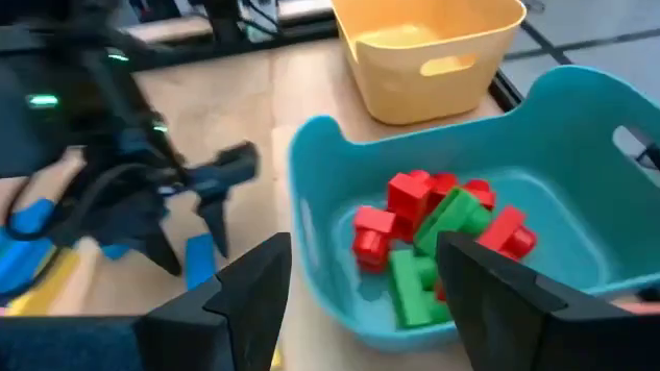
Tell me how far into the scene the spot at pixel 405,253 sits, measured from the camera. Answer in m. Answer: 0.289 m
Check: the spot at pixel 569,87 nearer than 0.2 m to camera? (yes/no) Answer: No
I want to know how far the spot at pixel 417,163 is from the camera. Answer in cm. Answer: 33.7 cm
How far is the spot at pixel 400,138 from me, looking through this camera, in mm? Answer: 314 mm
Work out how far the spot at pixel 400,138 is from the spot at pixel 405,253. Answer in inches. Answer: 4.1 in
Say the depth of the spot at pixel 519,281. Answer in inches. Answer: 2.8 in
